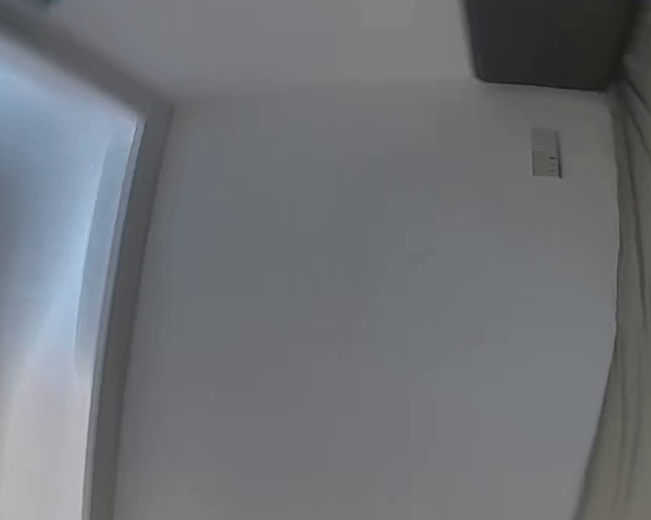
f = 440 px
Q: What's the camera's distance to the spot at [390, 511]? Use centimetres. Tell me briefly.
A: From where the picture was taken, the spot at [390, 511] is about 128.7 cm away.
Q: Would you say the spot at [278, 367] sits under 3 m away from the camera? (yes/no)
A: yes
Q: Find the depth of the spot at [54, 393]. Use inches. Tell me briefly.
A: The depth of the spot at [54, 393] is 66.5 in.
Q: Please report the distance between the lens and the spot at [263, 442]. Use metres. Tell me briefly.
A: The spot at [263, 442] appears at a camera distance of 1.493 m.
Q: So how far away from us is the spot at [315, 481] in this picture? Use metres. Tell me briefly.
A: The spot at [315, 481] lies at roughly 1.398 m from the camera.
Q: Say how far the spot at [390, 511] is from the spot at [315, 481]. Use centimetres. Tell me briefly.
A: A string stretched from the spot at [390, 511] to the spot at [315, 481] would measure 28.9 cm.
